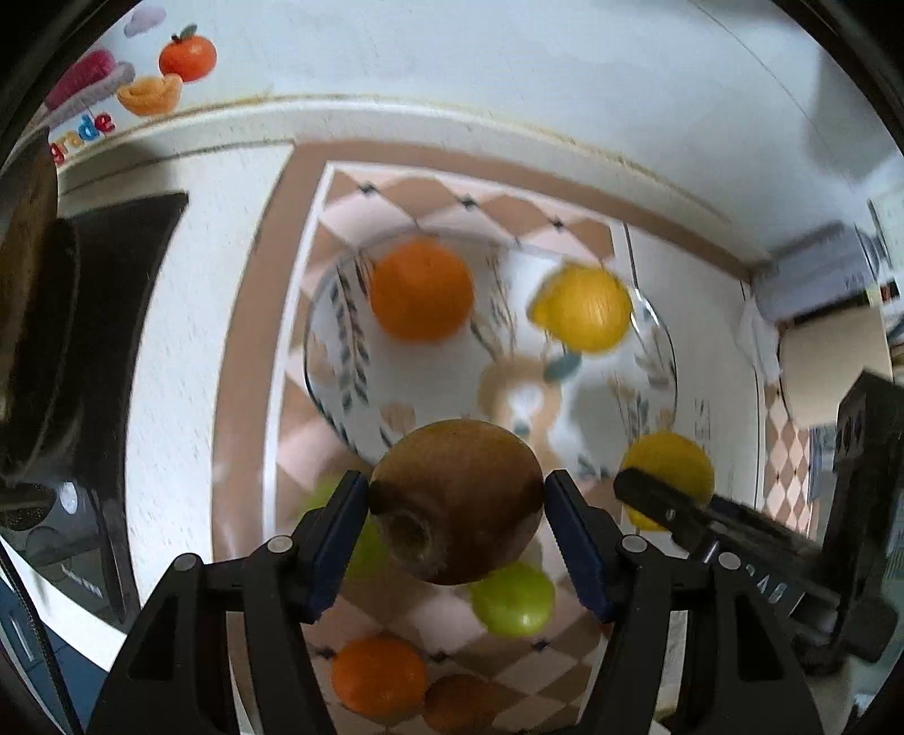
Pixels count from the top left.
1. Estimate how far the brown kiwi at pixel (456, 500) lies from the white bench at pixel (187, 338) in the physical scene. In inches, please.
~9.1 inches
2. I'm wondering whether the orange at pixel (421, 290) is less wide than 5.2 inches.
yes
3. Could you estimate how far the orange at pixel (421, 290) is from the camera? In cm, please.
~18.4 centimeters
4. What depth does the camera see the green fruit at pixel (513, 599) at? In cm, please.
~17.1 centimeters
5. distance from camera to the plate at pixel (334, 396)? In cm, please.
~19.8 centimeters
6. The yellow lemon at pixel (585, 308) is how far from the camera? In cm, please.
~19.9 centimeters
